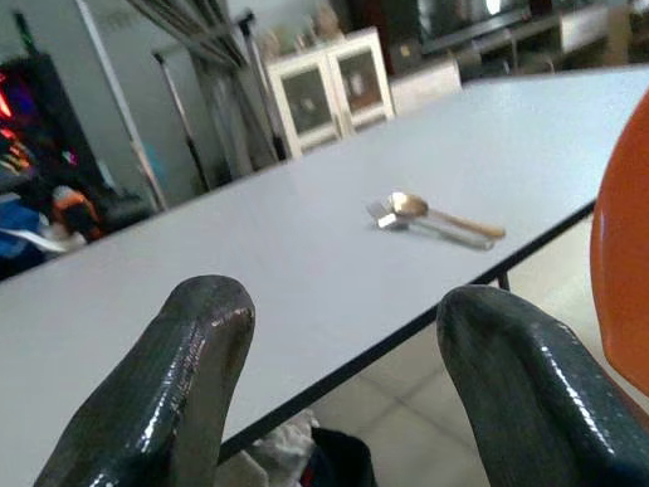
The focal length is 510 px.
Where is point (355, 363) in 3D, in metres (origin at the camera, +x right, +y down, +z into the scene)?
(0.021, 0.084, 0.361)

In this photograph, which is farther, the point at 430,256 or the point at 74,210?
the point at 74,210

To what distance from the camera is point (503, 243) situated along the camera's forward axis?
47.1cm

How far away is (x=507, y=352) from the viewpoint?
0.256 feet

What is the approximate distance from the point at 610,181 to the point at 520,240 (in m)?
0.191

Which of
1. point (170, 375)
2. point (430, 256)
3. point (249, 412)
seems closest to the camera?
point (170, 375)

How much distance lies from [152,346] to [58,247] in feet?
3.189

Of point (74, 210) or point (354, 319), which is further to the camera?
point (74, 210)

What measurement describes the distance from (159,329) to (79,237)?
97.2 cm

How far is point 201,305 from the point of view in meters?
0.085

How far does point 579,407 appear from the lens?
0.206 feet

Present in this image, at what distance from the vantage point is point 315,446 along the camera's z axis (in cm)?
87.8

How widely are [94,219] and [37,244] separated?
0.116 m

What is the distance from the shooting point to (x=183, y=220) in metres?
0.868

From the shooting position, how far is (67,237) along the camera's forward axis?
95.9 cm

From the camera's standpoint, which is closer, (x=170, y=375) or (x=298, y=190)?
(x=170, y=375)

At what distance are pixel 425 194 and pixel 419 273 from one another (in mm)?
207

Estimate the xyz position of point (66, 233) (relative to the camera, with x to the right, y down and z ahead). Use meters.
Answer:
(-0.505, -0.020, 0.978)

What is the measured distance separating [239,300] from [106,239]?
0.875 meters

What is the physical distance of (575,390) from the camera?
0.065 metres

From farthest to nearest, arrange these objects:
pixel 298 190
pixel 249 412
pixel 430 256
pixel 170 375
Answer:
pixel 298 190, pixel 430 256, pixel 249 412, pixel 170 375

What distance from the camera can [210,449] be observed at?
7.7cm

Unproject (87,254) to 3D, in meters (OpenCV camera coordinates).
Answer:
(-0.393, 0.019, 0.831)
